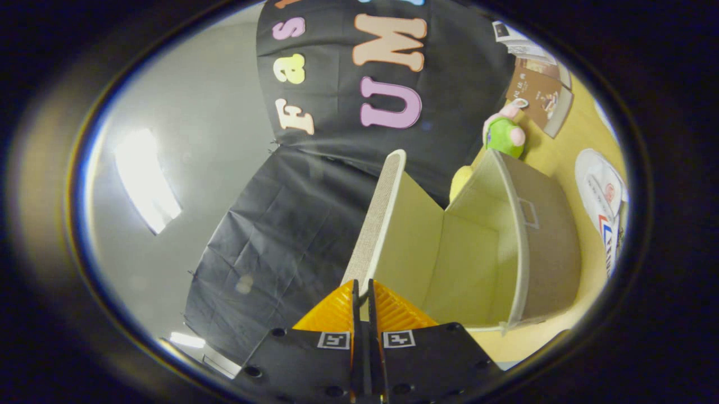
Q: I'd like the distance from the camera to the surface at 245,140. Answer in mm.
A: 1086mm from the camera.
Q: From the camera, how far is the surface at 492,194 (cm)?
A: About 28cm from the camera.
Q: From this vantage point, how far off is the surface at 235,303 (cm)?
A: Somewhere near 63cm.
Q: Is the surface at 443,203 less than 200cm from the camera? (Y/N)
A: Y.
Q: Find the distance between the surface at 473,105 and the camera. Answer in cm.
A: The surface at 473,105 sits about 58cm away.
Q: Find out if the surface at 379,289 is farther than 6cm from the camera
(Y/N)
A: Y.
